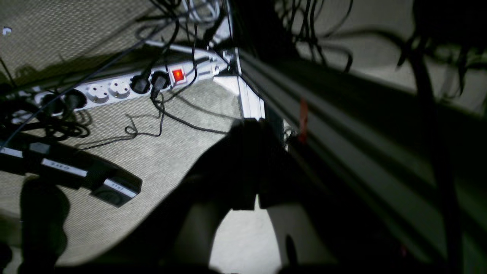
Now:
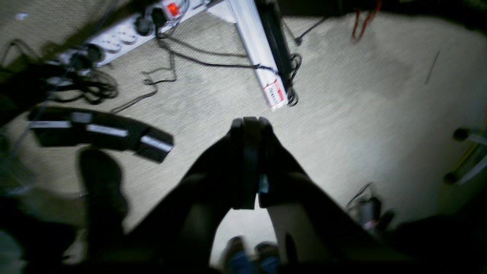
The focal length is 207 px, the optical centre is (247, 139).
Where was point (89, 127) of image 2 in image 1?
[43, 161]
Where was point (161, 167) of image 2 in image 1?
[118, 208]
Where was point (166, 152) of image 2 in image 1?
[129, 197]
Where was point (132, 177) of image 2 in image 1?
[81, 215]
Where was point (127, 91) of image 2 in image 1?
[103, 130]
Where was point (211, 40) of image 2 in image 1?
[209, 101]
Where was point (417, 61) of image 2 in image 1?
hidden
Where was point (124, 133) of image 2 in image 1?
[84, 173]
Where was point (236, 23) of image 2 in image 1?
[238, 96]
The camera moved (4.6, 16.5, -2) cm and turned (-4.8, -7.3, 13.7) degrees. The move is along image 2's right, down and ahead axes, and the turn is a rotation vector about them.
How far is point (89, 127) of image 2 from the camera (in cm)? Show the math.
Same point in image 1: (43, 161)
Lens distortion: small
With the camera's turn undone = (43, 161) rotated by (4.8, 7.3, -13.7) degrees = (99, 182)
Disparity in y = 182 − 127 = 55 px
Pixels from centre = 182 − 139 = 43 px
Depth = (focal length × move down − pixels from centre × move ahead) ÷ disparity = (207 × 16.5 − 43 × (-2)) ÷ 55 = (3415.5 − (-86)) ÷ 55 = 3501.5 ÷ 55 = 63.7 cm
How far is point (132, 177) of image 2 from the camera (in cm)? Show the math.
Same point in image 1: (81, 215)
Lens distortion: small
With the camera's turn undone = (81, 215) rotated by (4.8, 7.3, -13.7) degrees = (142, 221)
Disparity in y = 221 − 177 = 44 px
Pixels from centre = 221 − 139 = 82 px
Depth = (focal length × move down − pixels from centre × move ahead) ÷ disparity = (207 × 16.5 − 82 × (-2)) ÷ 44 = (3415.5 − (-164)) ÷ 44 = 3579.5 ÷ 44 = 81.4 cm
